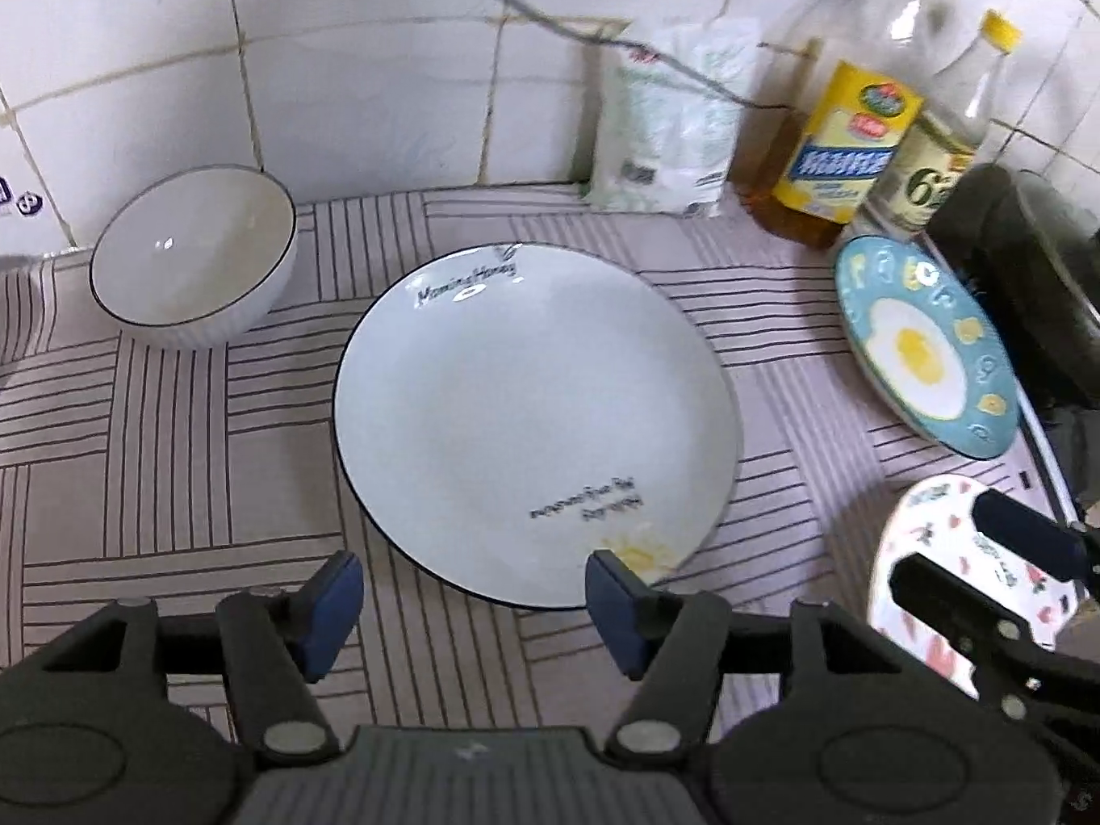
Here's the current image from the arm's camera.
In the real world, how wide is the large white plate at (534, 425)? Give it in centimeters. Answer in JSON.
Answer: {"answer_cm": 19.5}
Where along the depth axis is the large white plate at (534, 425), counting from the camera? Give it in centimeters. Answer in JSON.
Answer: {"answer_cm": 29.2}
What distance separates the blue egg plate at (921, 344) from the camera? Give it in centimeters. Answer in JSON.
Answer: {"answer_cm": 36.4}
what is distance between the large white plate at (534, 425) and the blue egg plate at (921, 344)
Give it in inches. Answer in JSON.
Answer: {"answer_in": 13.0}
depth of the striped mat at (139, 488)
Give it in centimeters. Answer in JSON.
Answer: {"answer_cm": 27.8}
